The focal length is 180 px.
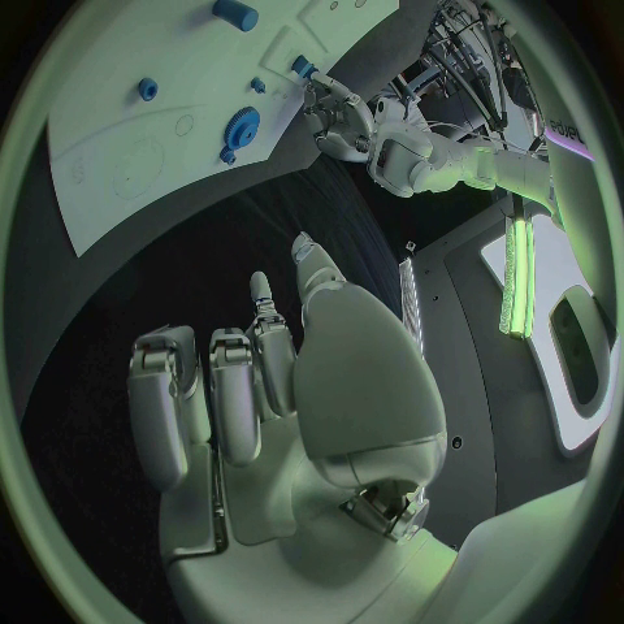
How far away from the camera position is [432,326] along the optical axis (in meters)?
1.588

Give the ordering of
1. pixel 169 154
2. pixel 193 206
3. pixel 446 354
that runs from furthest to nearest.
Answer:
1. pixel 446 354
2. pixel 193 206
3. pixel 169 154

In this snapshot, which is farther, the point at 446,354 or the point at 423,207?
the point at 423,207

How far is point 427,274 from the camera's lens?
81.16 inches

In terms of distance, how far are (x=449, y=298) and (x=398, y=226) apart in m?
1.309

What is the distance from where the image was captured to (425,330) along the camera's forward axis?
162.9 cm

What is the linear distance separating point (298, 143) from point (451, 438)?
5.416 feet

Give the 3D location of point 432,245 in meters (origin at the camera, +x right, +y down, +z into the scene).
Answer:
(1.992, -0.844, 2.302)

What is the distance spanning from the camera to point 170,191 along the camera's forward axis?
18.8cm

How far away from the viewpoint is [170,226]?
256mm

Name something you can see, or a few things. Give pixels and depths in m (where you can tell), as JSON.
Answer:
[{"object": "gear", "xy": [241, 126], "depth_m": 0.189}, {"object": "board", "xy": [156, 157]}]

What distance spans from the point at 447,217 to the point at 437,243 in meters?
0.380

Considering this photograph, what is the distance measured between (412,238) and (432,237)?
1.080 ft

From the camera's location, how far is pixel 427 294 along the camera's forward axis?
6.168 ft

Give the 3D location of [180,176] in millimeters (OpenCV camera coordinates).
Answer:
(-180, -154, 183)

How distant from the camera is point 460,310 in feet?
4.598

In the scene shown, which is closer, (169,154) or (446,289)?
(169,154)

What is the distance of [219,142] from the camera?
0.195 meters
